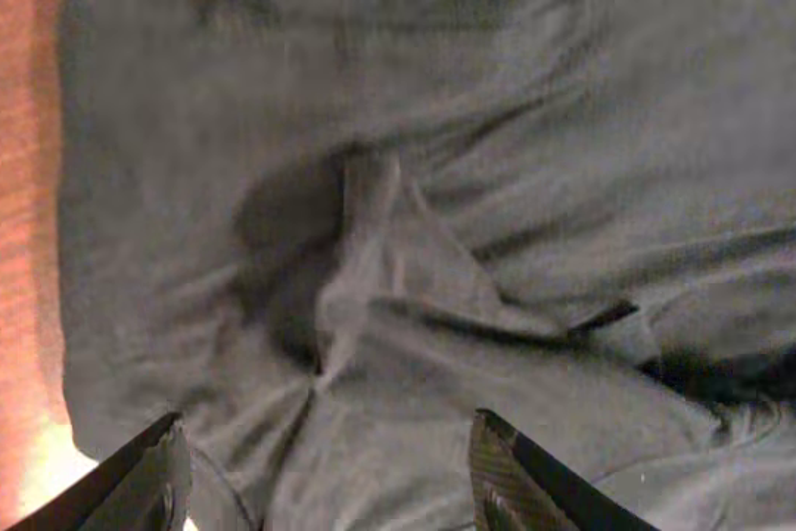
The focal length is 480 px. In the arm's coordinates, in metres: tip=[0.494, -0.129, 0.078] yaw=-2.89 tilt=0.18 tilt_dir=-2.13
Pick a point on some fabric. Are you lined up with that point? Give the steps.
Fabric: at (431, 211)
Spot straight below the gripper: (303, 281)
Offset right in the image ~ 0.048 m
Offset up in the image ~ 0.025 m
Image right, in the arm's axes = (cos(yaw), sin(yaw)) = (cos(-2.89), sin(-2.89)) = (-0.969, -0.249)
Image up, in the arm's axes = (-sin(yaw), cos(yaw)) = (0.249, -0.969)
Move = offset right * image right + offset up * image up = 0.048 * (-0.969, -0.249) + 0.025 * (0.249, -0.969) = (-0.040, -0.036) m
Target = tip + move = (0.494, -0.129) + (-0.040, -0.036) = (0.454, -0.165) m
Distance to move = sqrt((-0.040)**2 + (-0.036)**2) = 0.054 m
Lined up (within 0.02 m)? 0.054 >= 0.02, so no
